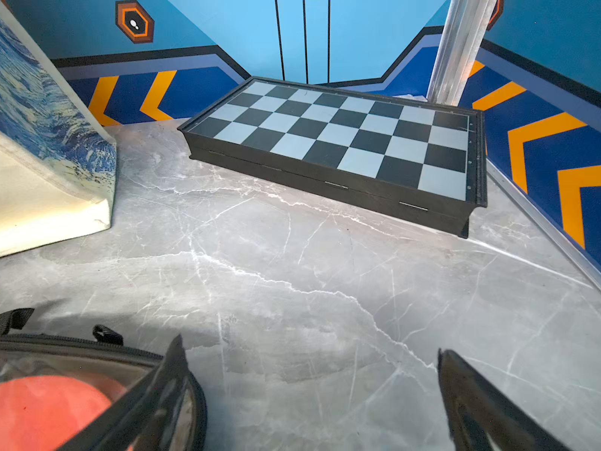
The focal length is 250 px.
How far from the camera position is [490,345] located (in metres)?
0.162

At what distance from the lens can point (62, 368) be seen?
152 mm

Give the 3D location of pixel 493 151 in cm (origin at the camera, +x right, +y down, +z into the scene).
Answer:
(28.1, -10.0, 34.9)

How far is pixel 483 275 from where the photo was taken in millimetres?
192

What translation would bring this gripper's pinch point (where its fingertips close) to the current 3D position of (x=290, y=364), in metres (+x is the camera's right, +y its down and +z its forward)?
(-0.011, 0.034, 0.069)

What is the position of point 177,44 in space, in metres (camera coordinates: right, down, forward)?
(-0.172, -0.238, 0.363)

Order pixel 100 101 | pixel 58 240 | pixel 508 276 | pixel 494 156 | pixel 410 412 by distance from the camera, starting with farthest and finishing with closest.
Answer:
pixel 100 101 → pixel 494 156 → pixel 58 240 → pixel 508 276 → pixel 410 412

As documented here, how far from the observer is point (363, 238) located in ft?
0.737

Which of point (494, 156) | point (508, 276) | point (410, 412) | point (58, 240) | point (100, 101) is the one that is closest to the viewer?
point (410, 412)

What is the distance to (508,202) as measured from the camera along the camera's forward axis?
239 mm

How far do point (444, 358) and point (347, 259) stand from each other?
0.401 ft

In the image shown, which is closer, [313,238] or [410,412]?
[410,412]

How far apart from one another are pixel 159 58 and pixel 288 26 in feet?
0.626

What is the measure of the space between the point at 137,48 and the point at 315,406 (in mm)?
458

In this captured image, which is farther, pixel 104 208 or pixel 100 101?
pixel 100 101

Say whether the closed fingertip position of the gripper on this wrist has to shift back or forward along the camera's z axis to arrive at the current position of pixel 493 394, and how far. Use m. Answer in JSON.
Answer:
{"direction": "back", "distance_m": 0.026}

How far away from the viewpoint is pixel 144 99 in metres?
0.406

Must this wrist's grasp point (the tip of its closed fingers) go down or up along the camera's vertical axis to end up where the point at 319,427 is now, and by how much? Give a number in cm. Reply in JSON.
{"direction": "down", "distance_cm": 5.7}

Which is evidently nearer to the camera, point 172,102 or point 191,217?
point 191,217

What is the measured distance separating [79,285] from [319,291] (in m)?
0.196

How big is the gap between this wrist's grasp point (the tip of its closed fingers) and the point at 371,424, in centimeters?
8.0

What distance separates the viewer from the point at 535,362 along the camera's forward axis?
0.502 ft

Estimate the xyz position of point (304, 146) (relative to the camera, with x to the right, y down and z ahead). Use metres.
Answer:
(0.005, -0.074, 0.254)

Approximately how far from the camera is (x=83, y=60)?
0.367 metres

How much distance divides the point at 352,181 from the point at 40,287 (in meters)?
0.273

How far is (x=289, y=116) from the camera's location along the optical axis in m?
0.297

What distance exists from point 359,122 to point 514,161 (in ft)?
0.731
